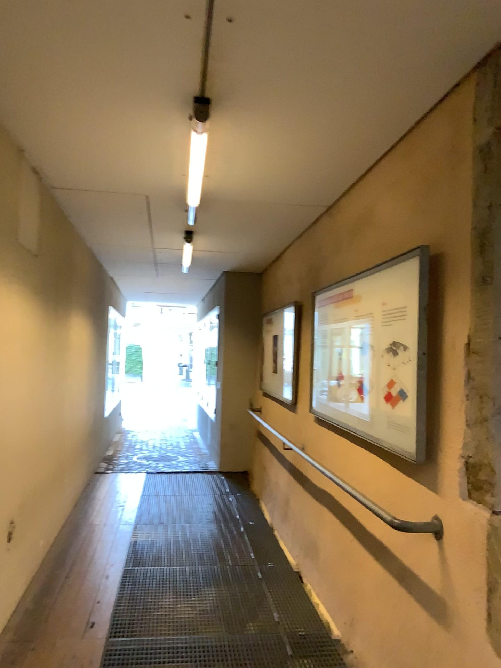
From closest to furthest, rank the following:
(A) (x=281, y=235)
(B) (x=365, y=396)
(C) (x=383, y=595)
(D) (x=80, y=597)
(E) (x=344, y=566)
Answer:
(C) (x=383, y=595) → (B) (x=365, y=396) → (E) (x=344, y=566) → (D) (x=80, y=597) → (A) (x=281, y=235)

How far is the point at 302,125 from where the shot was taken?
2.52m

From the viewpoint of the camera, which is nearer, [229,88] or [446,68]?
[446,68]

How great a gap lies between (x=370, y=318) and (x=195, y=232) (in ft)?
7.56

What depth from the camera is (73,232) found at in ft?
15.2

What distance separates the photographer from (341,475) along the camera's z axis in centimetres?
329

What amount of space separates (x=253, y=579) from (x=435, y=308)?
2.45m

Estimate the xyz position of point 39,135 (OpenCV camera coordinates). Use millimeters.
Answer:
(-1046, -967, 2750)

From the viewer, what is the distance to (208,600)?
3.44 meters

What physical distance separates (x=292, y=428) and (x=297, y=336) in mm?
788

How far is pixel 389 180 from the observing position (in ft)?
9.41

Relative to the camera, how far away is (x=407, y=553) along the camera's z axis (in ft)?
7.82

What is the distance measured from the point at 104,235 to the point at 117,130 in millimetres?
2222

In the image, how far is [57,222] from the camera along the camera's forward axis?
4156mm

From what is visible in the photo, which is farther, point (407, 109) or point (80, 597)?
point (80, 597)

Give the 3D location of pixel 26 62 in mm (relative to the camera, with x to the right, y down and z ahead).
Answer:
(-839, -1003, 2078)

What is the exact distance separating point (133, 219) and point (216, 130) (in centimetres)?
181

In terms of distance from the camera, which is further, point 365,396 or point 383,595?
point 365,396

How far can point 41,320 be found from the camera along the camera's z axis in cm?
368

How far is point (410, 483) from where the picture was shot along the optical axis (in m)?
2.40

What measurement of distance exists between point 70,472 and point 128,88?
3605 mm

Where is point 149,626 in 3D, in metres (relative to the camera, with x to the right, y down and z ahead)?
(-0.57, 1.63, 3.10)

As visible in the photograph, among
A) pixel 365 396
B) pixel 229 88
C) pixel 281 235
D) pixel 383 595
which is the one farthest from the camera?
pixel 281 235
